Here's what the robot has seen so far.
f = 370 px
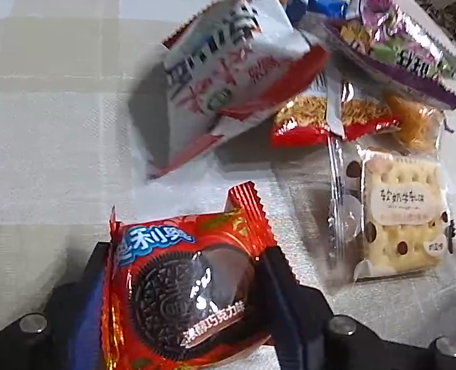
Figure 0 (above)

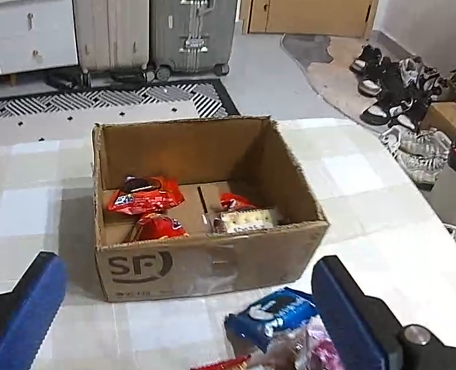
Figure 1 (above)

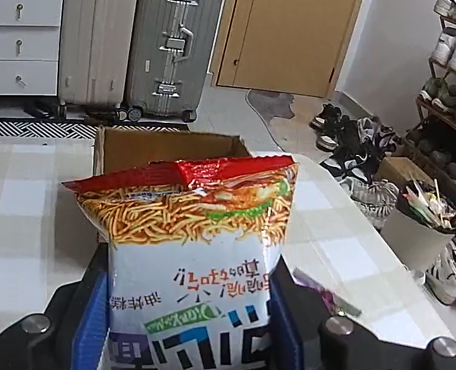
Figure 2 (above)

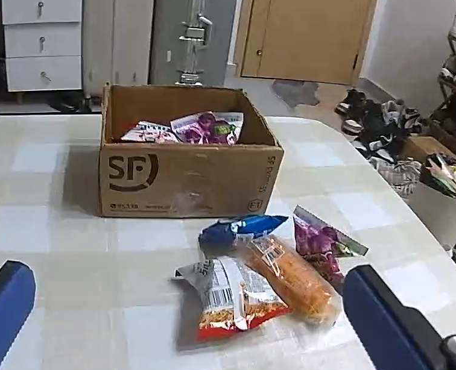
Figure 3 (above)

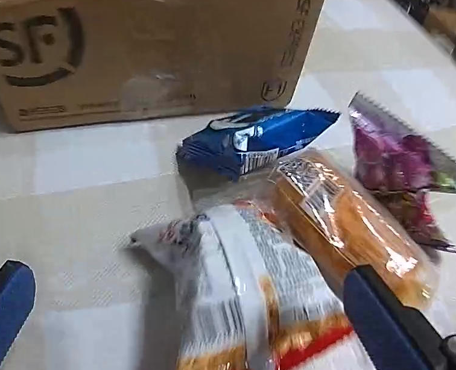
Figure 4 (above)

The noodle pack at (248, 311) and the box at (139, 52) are 17.0 cm apart.
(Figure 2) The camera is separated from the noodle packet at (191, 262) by 10.0 cm.
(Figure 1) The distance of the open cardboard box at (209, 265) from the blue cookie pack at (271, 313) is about 8.3 cm.
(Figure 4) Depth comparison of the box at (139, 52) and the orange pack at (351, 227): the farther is the box.
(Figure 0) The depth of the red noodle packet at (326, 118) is 17.9 cm.
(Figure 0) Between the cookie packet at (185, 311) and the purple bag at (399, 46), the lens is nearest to the cookie packet.
